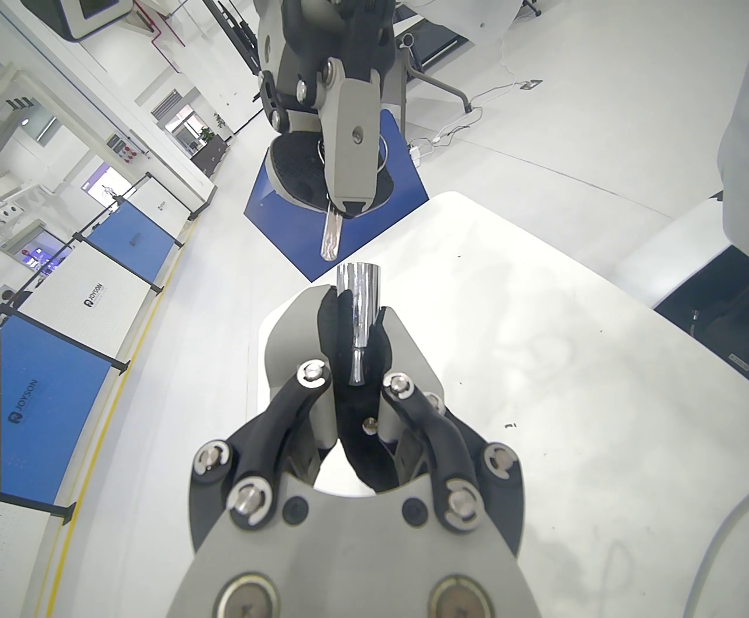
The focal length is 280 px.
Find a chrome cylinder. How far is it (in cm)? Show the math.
Location: (360, 277)
Opposite edges: (358, 263), (358, 385)
Apparent span = 385 - 263 = 122 px
Physical span ≈ 4.8 cm
Depth = focal length · physical span / apparent span = 280 · 4.8 / 122 = 11.0 cm
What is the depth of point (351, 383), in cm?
10.7
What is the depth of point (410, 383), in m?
0.088
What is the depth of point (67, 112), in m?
3.559
